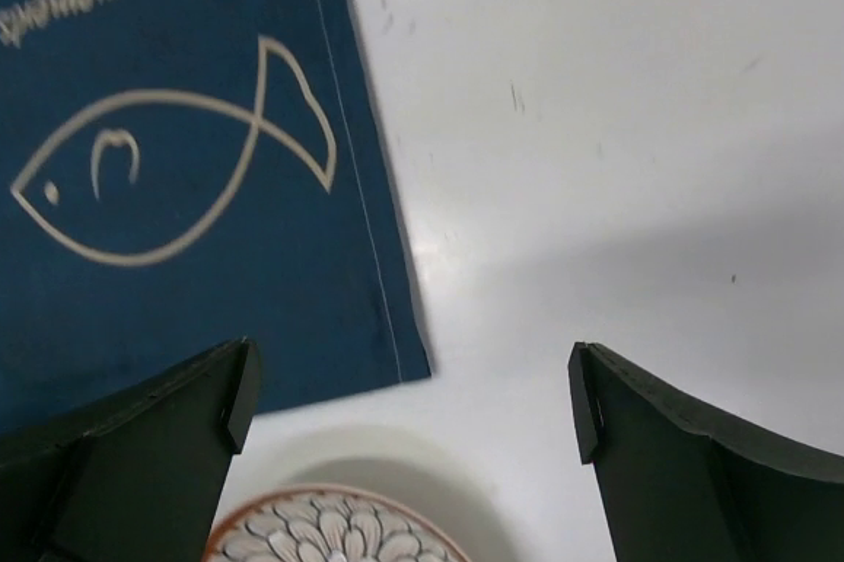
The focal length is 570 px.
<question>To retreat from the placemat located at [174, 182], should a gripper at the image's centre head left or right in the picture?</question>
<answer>right</answer>
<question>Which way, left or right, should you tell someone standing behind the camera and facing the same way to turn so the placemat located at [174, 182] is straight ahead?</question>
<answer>left</answer>
